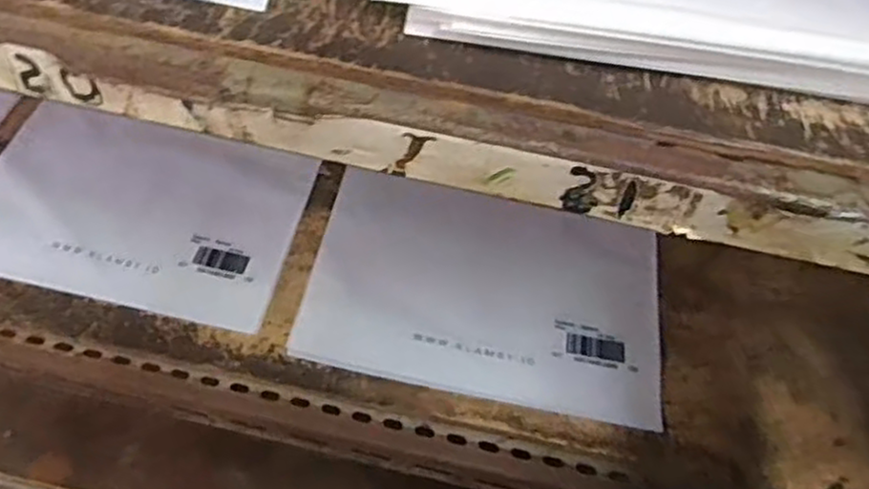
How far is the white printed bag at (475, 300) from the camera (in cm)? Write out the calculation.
Opposite edges: (311, 270), (661, 344)
Actual size ~ 31.2 cm
Size in pixels = sqrt((661 - 311)**2 + (344 - 270)**2) = 358 px
Focal length ~ 750 px
Depth = focal length * actual size / size in pixels = 750 * 31.2 / 358 = 65.4 cm
